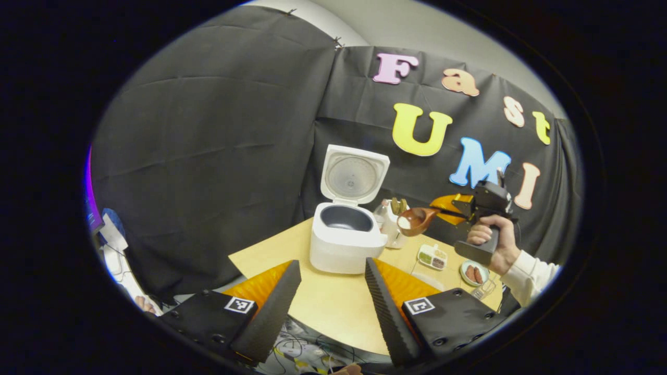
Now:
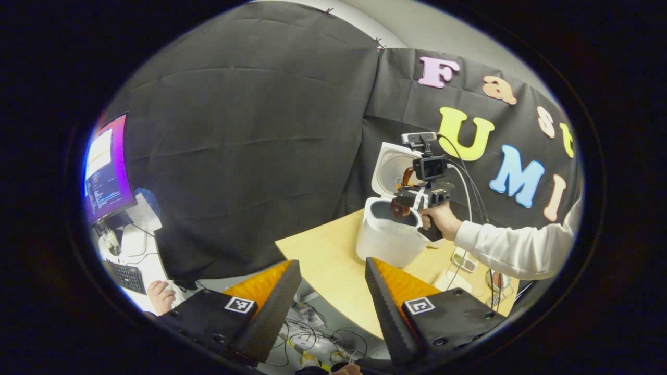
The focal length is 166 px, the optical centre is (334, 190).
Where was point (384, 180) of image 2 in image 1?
[333, 184]
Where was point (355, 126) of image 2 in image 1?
[306, 129]
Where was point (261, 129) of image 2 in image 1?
[208, 139]
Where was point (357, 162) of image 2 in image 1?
[311, 166]
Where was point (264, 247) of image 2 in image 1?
[226, 260]
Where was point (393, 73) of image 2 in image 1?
[348, 71]
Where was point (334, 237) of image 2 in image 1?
[289, 246]
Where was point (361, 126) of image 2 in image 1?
[313, 128]
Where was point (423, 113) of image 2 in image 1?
[376, 111]
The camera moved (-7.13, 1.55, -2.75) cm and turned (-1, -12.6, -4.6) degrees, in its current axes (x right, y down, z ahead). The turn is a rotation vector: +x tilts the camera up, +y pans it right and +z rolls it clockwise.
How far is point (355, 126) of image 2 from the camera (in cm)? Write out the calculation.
In image 1: (306, 129)
Lens distortion: too large to triangulate
Depth ~ 111.1 cm
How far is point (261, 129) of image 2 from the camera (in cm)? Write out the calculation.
In image 1: (208, 139)
Lens distortion: too large to triangulate
Depth ~ 70.4 cm
